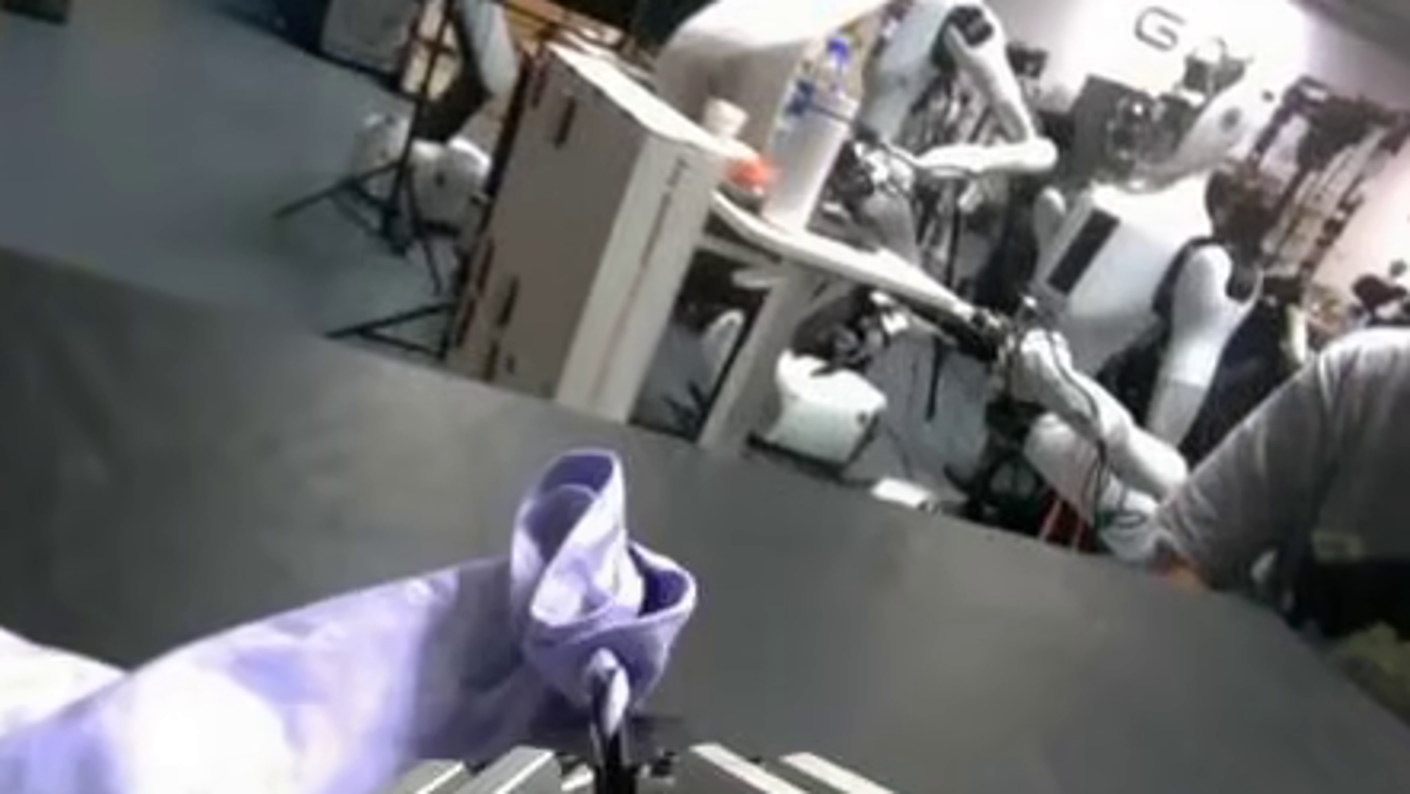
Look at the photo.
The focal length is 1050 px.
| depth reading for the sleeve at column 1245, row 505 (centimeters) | 106.2 |
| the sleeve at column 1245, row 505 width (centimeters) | 11.3 |
